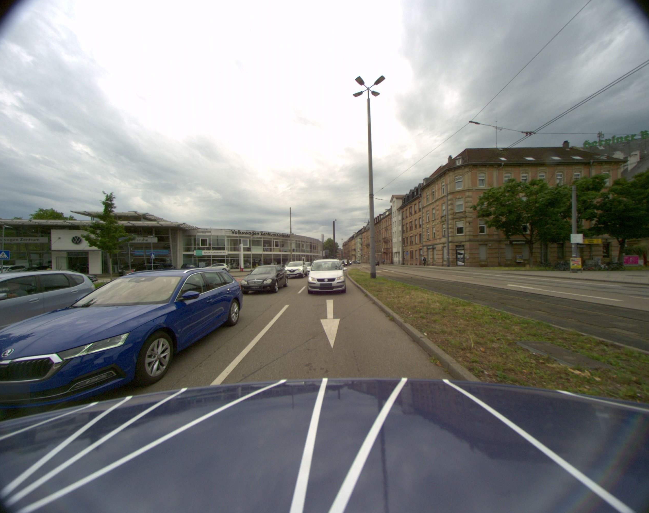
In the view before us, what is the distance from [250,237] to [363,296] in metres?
37.3

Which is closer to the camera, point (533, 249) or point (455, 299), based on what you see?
point (455, 299)

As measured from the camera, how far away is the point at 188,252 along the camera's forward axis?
3839 centimetres

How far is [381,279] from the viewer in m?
16.4

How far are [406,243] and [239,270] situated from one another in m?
38.3

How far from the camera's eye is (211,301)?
4705 millimetres

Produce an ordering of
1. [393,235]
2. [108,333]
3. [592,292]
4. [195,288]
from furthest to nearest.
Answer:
[393,235] > [592,292] > [195,288] > [108,333]

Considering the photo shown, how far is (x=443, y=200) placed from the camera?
1523 inches

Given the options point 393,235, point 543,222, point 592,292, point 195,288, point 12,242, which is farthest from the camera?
point 393,235

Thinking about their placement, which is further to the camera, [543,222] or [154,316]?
[543,222]

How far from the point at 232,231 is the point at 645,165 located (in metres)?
55.5

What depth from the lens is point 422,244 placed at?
1851 inches

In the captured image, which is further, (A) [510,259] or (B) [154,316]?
(A) [510,259]

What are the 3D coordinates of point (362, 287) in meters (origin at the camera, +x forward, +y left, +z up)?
(12.98, -2.14, -1.70)

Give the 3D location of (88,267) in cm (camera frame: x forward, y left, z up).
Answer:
(3524, 3527, -172)

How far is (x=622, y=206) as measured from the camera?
26.0 meters

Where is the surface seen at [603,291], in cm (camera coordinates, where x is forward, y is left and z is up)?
(1045, -1254, -158)

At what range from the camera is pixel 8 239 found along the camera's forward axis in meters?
31.0

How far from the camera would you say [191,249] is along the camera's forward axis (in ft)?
129

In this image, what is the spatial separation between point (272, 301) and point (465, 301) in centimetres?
745

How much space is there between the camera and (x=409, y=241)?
54237 millimetres

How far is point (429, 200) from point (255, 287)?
138 feet

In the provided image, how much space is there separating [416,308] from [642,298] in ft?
30.1
